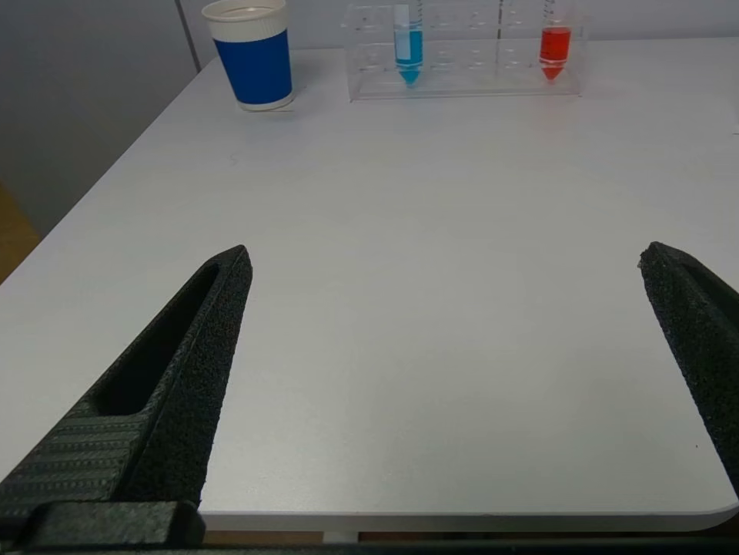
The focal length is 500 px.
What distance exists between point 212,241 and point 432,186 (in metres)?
0.170

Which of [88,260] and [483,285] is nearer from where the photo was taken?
[483,285]

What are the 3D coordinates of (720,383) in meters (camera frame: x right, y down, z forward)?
(0.064, 0.019, 0.084)

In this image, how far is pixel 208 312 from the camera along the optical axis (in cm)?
9.7

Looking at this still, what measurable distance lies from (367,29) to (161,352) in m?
0.555

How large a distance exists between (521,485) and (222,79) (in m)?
0.566

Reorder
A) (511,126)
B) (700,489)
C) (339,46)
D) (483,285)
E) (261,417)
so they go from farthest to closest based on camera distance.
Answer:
(339,46) → (511,126) → (483,285) → (261,417) → (700,489)

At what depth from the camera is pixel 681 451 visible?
0.212 meters

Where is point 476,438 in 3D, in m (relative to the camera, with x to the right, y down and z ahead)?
(0.051, 0.076, 0.230)

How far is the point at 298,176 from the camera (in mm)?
421

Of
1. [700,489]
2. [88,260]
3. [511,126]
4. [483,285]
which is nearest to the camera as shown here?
[700,489]

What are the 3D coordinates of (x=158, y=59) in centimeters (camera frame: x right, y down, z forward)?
(-31.0, -32.2, 75.6)

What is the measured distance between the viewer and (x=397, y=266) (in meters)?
0.326

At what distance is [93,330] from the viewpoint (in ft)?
1.030

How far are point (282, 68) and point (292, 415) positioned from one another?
0.376 meters

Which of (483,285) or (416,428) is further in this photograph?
(483,285)

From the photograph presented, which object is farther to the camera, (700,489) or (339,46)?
(339,46)

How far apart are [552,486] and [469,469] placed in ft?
0.119

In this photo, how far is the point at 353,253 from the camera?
13.39 inches

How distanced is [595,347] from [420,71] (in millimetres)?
369

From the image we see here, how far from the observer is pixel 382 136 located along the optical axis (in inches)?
18.07

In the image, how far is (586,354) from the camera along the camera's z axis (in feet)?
0.846

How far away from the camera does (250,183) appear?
0.420 m
